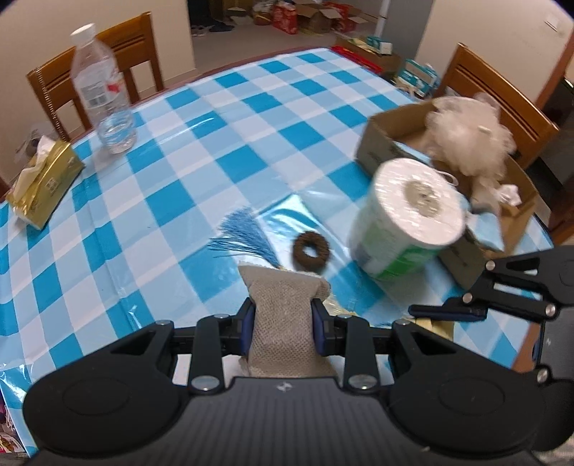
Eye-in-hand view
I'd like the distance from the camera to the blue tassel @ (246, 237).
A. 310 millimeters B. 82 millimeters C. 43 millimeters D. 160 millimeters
A.
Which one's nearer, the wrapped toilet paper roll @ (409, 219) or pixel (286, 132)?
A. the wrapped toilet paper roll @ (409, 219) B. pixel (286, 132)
A.
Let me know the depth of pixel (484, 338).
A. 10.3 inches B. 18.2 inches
A.
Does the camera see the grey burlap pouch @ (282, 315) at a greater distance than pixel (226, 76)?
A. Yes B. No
B.
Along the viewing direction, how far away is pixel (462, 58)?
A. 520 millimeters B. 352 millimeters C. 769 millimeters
A.
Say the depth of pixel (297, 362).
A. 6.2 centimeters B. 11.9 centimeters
B.
